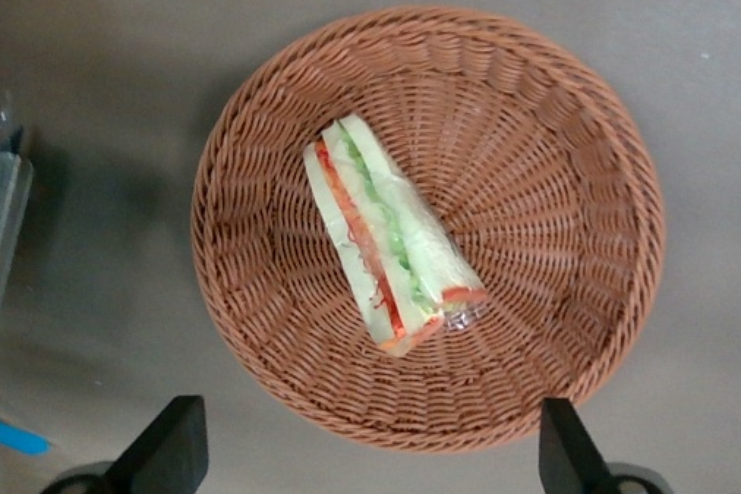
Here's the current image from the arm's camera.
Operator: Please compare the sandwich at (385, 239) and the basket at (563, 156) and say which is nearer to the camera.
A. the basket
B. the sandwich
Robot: B. the sandwich
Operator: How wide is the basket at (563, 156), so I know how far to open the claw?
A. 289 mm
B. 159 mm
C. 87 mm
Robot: A. 289 mm
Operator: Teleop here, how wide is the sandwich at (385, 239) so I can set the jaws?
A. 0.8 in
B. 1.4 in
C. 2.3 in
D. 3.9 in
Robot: C. 2.3 in
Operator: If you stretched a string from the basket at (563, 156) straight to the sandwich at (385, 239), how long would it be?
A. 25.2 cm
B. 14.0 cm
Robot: B. 14.0 cm
